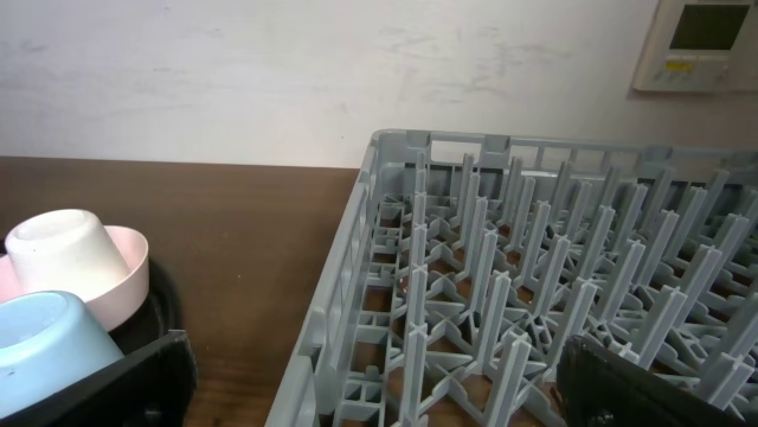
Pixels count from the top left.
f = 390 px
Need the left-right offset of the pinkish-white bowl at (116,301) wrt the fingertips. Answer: Left: 20.4 cm.
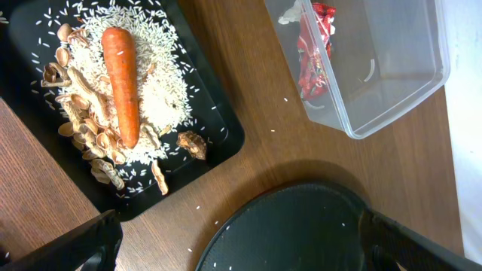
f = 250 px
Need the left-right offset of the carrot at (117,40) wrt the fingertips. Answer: Left: 12.7 cm.
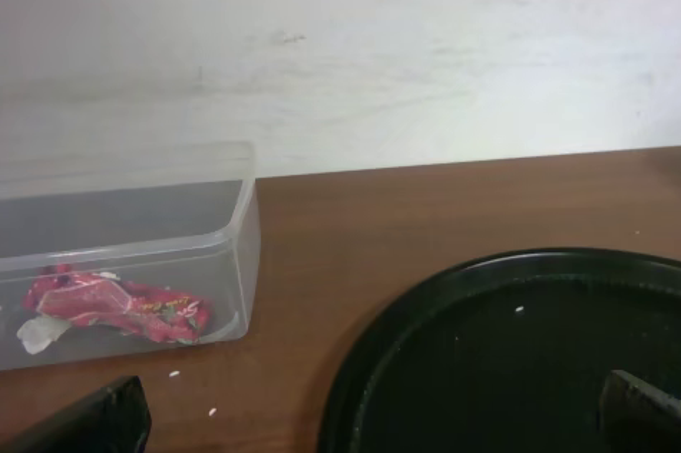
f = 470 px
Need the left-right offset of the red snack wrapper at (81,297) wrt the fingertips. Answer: Left: 19.3 cm.
